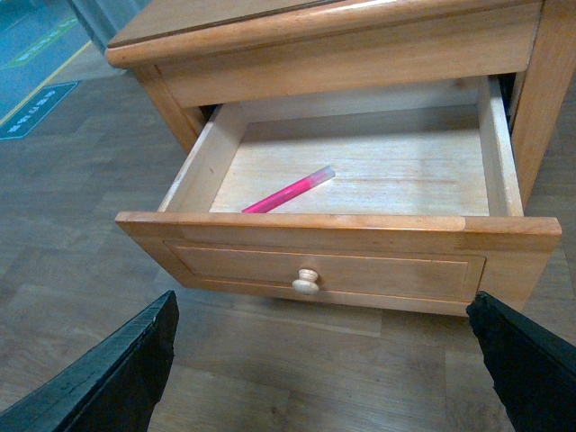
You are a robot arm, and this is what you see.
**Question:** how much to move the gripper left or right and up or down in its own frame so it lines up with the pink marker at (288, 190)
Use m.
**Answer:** 0.009 m to the left, 0.124 m down

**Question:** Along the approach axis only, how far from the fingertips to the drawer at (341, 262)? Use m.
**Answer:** ~0.176 m

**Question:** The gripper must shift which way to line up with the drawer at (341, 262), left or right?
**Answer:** right

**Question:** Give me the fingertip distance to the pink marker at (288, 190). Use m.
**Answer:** ~0.358 m

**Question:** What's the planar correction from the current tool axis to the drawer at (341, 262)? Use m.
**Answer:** 0.037 m to the right, 0.118 m down

